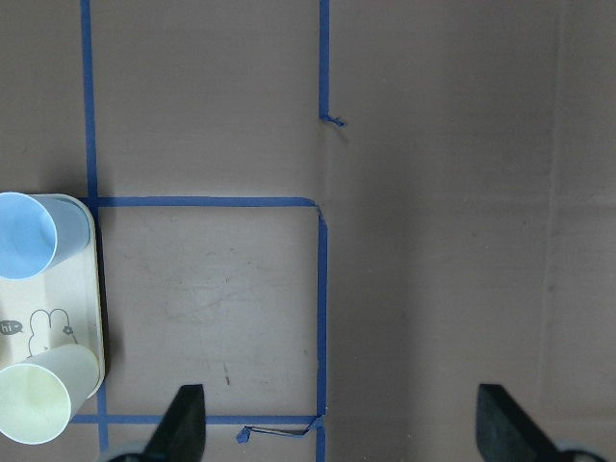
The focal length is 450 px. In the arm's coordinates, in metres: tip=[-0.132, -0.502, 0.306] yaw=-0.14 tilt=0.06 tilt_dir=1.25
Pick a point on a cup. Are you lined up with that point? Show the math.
Cup: at (45, 387)
Spot straight below the gripper: (321, 271)
Error right in the image: about -0.296 m
Error up in the image: about -0.117 m
Image right, in the arm's axes = (cos(yaw), sin(yaw)) = (cos(-0.14), sin(-0.14)) = (0.990, -0.140)
Image up, in the arm's axes = (-sin(yaw), cos(yaw)) = (0.140, 0.990)
Move = error right * image right + error up * image up = -0.296 * (0.990, -0.140) + (-0.117) * (0.140, 0.990) = (-0.309, -0.074) m
Target = tip + move = (-0.132, -0.502) + (-0.309, -0.074) = (-0.441, -0.576) m
Length of the move = sqrt((-0.309)^2 + (-0.074)^2) = 0.318 m
Lined up (within 0.02 m)? 0.318 >= 0.02, so no
